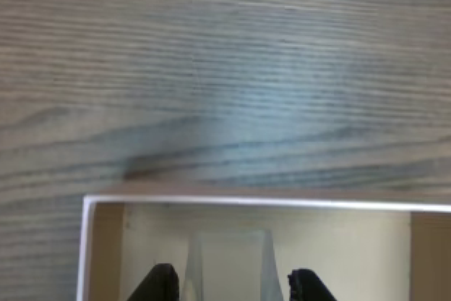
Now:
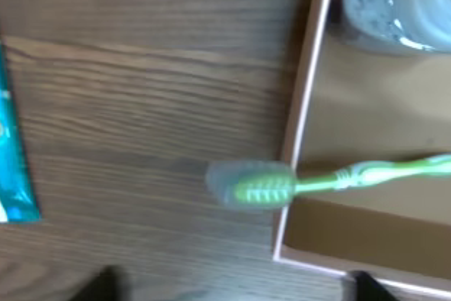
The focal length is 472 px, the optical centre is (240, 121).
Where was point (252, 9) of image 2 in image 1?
[52, 254]
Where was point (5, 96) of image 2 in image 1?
out of view
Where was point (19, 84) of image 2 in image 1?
out of view
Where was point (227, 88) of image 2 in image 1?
out of view
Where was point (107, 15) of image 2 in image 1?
out of view
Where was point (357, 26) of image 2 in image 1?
out of view
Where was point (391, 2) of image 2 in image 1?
out of view
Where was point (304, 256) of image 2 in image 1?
out of view
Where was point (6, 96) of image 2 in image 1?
out of view
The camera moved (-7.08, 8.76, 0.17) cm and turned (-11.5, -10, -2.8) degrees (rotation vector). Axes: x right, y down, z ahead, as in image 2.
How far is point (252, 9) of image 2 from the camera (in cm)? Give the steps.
In image 1: (52, 254)
Lens distortion: small
With the camera's turn undone = (52, 254) rotated by (11.5, 10, 2.8) degrees = (143, 145)
Disparity in y = 145 - 9 = 136 px
Pixels from centre = 145 - 121 = 24 px
Depth = (focal length * move down - pixels from centre * move ahead) / disparity = (472 * 8.76 - 24 * 0.17) / 136 = (4134.72 - 4.08) / 136 = 4130.64 / 136 = 30.4 cm
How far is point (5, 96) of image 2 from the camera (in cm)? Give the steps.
In image 1: out of view, so can't triangulate
Depth by eye: about 31.1 cm
